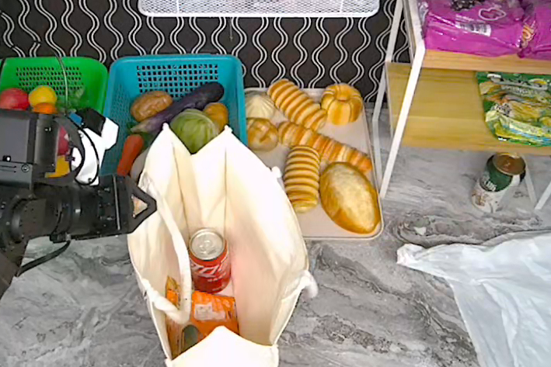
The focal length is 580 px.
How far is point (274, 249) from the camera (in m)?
0.789
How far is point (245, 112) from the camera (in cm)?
116.5
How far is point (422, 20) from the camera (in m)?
0.840
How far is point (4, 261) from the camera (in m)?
0.481
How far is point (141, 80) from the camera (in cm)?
119.3
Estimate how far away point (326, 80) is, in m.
1.229
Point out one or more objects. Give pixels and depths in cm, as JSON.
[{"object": "striped bread roll", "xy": [302, 166], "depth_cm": 109.0}, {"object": "teal plastic basket", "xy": [128, 76], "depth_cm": 117.3}, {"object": "oval golden bread loaf", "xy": [347, 194], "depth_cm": 102.0}, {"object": "green yellow snack bag", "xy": [528, 109], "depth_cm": 96.9}, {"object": "beige bread tray", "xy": [319, 140], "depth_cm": 112.8}, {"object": "pumpkin shaped bread", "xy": [343, 104], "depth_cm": 117.2}]
